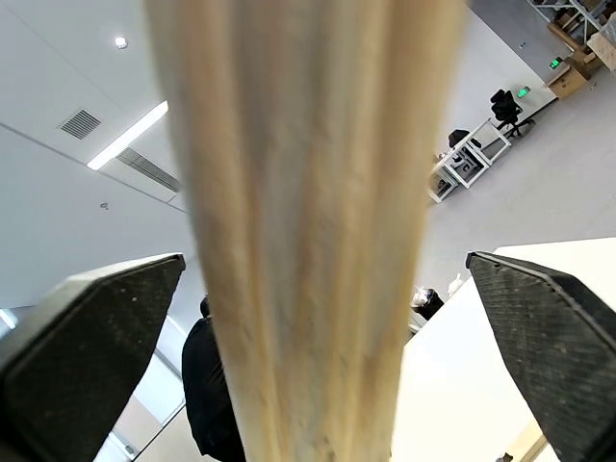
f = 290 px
camera depth of the surface at <477, 399>	17.5 inches
the surface at <435, 327> → the surface at <539, 357> length	28.2 inches
farther object (the surface at <500, 310> | the surface at <435, 327>)	the surface at <435, 327>
camera-to-surface at <429, 360> distance	24.7 inches
